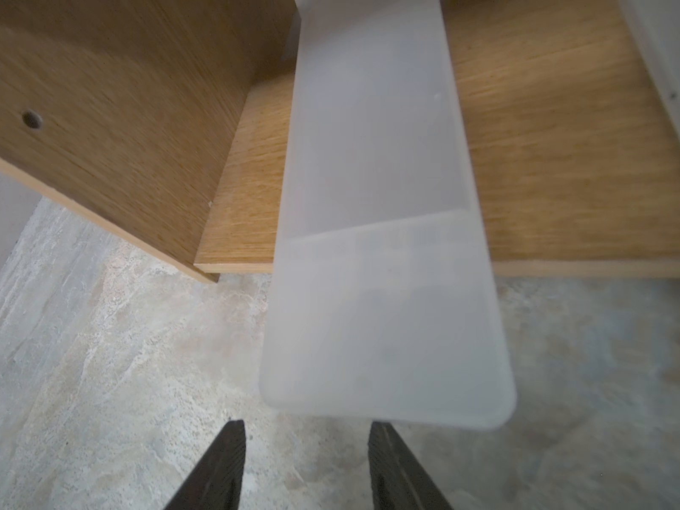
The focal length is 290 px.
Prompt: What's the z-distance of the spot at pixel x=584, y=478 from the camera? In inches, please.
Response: 3.8 inches

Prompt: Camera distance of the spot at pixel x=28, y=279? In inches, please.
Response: 11.2 inches

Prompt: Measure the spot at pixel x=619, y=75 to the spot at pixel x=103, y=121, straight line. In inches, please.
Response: 8.2 inches

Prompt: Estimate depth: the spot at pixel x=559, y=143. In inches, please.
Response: 4.6 inches

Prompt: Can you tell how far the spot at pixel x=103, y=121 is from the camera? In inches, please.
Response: 4.8 inches

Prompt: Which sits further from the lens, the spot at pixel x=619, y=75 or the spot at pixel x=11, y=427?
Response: the spot at pixel x=11, y=427

